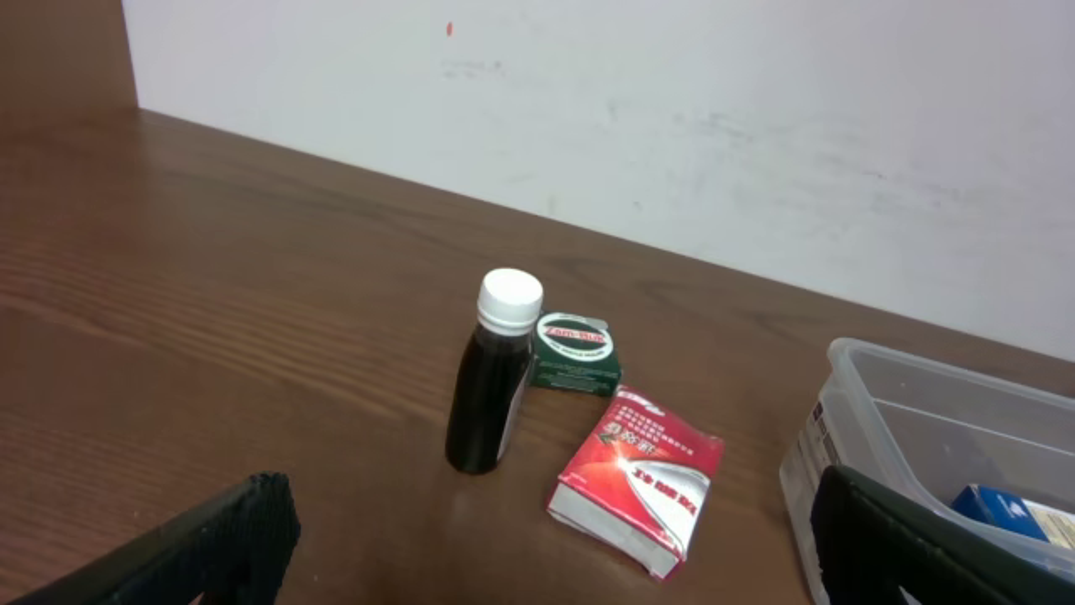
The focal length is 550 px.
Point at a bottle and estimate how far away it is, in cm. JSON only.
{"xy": [491, 380], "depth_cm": 26.6}
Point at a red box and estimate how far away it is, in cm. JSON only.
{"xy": [629, 496], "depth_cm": 26.8}
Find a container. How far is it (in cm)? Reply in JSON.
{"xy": [934, 427], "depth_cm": 32.6}
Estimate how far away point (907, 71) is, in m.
0.497
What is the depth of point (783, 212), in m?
0.579
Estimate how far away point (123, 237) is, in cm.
41.6
